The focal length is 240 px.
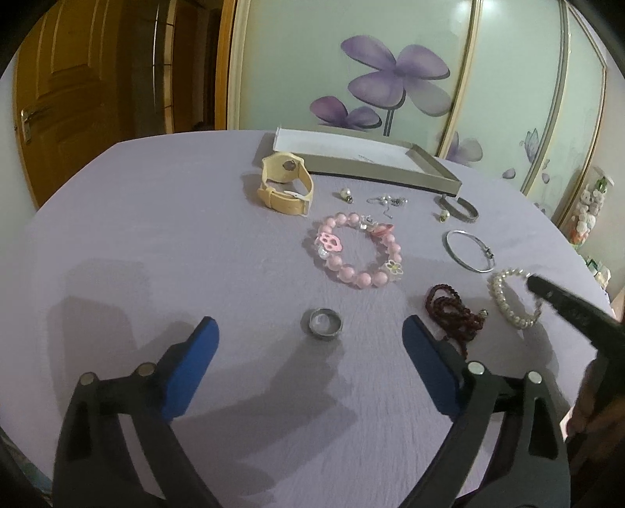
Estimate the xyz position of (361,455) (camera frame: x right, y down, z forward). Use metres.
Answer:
(0.026, 0.102, 0.089)

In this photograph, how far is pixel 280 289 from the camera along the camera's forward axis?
0.16 meters

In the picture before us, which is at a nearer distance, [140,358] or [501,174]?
[140,358]

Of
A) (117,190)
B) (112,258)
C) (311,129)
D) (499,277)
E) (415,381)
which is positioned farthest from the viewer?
(311,129)

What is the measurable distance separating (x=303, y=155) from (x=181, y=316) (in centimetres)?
23.1

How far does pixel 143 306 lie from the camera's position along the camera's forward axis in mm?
132

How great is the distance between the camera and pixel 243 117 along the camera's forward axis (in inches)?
27.34

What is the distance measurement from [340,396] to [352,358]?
25mm

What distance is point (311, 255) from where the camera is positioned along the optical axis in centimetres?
19.0

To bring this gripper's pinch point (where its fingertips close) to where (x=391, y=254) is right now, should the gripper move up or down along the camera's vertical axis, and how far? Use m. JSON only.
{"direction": "up", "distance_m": 0.036}

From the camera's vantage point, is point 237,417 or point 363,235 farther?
point 363,235

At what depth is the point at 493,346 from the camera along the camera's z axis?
142 mm

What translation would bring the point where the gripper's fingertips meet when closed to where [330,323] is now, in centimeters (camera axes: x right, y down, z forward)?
(1.2, 0.8, 1.7)

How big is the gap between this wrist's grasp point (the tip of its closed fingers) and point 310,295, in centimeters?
3.2

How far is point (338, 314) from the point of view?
14.9 cm

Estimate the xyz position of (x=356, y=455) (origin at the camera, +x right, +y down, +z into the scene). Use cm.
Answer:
(2.3, 10.1, 8.9)

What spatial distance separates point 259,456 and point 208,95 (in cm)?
378.0

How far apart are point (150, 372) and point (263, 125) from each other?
0.83m

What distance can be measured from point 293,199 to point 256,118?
2.175 ft

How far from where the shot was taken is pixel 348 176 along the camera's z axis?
1.022ft

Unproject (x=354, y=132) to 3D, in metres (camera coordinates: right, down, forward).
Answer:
(0.087, -0.248, 0.433)

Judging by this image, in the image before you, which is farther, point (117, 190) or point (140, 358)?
point (117, 190)

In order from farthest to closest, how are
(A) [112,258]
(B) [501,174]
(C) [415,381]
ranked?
1. (B) [501,174]
2. (A) [112,258]
3. (C) [415,381]

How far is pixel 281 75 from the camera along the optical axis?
60.8cm

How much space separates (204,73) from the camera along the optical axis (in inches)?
93.31

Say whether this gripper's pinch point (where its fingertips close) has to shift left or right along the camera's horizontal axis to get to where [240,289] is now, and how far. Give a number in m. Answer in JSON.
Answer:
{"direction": "left", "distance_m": 0.048}

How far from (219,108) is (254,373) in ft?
2.62
